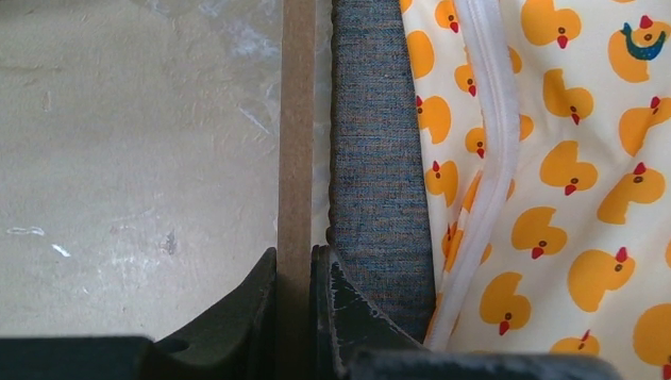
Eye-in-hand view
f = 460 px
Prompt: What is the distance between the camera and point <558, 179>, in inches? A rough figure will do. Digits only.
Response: 6

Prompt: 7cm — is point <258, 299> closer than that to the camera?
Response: no

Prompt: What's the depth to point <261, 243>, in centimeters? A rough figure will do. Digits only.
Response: 23

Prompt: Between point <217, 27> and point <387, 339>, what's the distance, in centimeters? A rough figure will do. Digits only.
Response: 20

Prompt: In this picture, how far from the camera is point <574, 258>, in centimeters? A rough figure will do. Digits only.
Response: 16

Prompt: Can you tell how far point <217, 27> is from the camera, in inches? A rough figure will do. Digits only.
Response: 9

